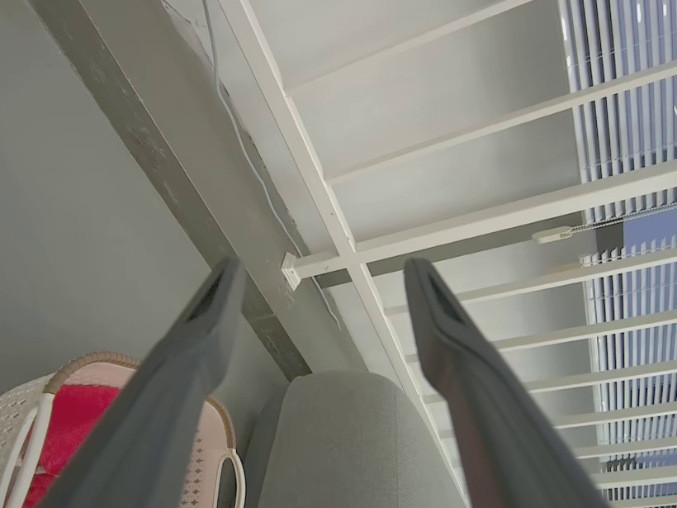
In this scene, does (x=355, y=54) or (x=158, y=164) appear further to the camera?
(x=355, y=54)

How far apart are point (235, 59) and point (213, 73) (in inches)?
2.93

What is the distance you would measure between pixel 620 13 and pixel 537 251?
0.562 m

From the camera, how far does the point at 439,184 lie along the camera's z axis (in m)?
1.092

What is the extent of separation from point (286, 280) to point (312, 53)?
1.746ft

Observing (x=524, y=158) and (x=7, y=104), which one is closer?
(x=7, y=104)

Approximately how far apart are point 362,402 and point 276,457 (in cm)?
16.9

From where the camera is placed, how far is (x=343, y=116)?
1001 mm

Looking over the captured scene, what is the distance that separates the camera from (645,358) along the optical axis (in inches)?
43.38

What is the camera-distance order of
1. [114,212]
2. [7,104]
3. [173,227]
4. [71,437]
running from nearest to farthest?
[71,437] → [7,104] → [114,212] → [173,227]

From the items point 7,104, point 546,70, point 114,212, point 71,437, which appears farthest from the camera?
point 546,70

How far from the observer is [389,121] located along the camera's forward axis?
1.002 meters

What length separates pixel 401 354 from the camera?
1111 mm

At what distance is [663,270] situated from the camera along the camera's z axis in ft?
3.127

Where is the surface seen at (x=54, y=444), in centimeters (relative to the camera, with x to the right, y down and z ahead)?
(-28.3, 19.1, 37.8)

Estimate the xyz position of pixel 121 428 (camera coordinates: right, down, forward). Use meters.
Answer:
(-0.035, 0.028, 0.063)

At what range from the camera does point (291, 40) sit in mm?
903

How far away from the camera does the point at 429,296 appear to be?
9.4cm

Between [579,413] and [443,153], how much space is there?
0.892 meters

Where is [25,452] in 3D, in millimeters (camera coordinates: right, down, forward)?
(-247, 158, 297)

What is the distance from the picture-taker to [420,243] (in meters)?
0.899

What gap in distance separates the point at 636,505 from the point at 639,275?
37.96 inches

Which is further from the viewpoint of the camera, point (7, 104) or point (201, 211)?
point (201, 211)
